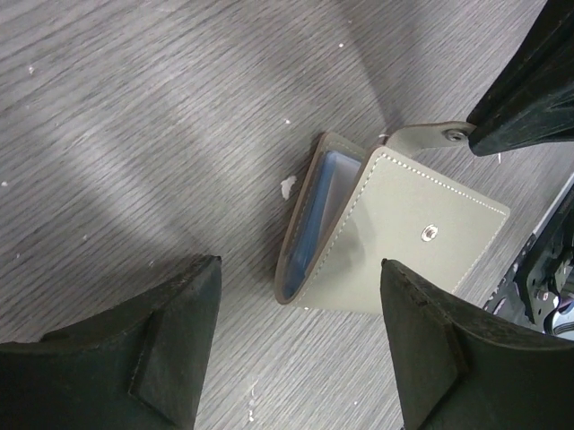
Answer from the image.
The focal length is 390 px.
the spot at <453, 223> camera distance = 17.4 cm.
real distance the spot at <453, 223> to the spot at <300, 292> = 7.9 cm.
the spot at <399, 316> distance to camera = 11.3 cm.
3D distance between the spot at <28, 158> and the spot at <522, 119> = 16.5 cm.
